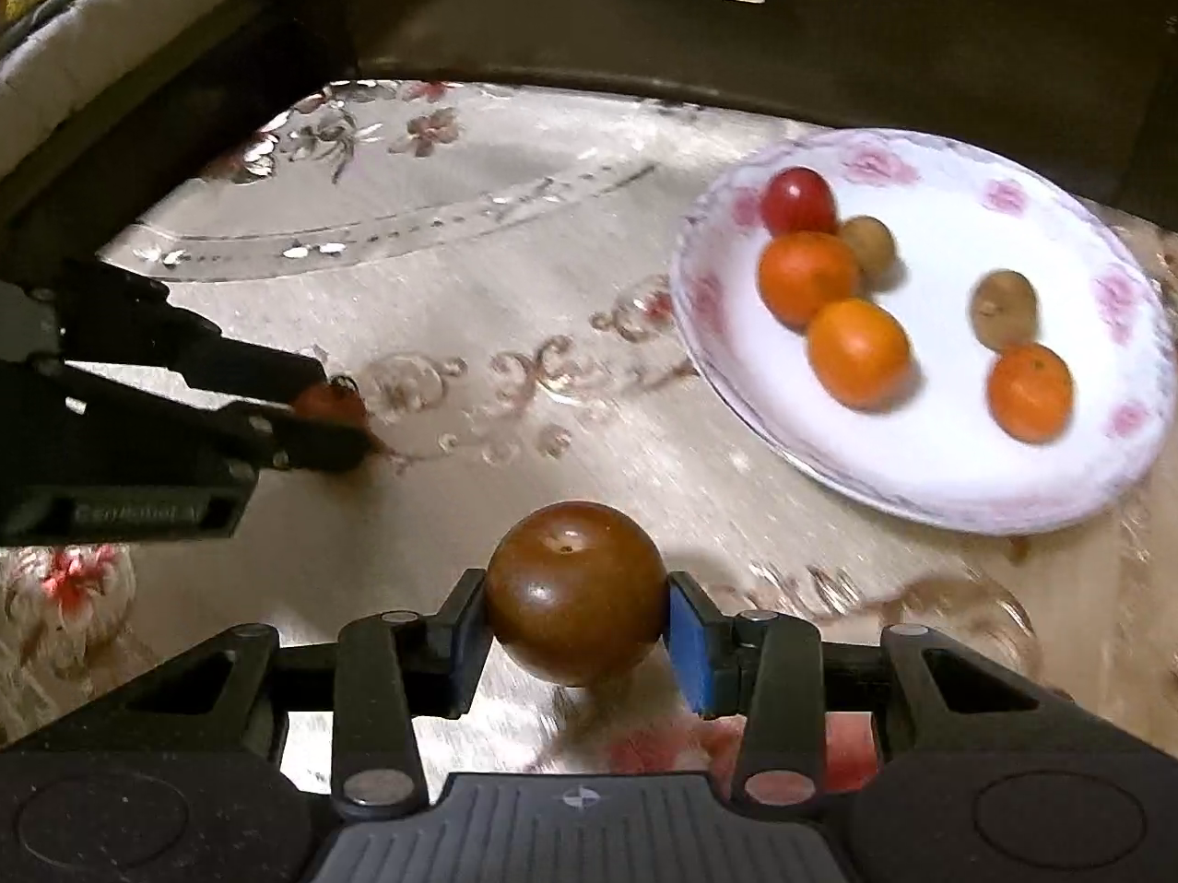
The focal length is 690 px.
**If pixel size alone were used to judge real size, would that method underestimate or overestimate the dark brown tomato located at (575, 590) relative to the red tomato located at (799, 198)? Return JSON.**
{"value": "overestimate"}

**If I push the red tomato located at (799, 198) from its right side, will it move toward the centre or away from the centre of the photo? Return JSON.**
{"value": "toward the centre"}

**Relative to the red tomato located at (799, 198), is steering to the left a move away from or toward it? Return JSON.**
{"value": "away from"}

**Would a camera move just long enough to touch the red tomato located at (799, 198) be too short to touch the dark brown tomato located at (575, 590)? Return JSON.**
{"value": "no"}

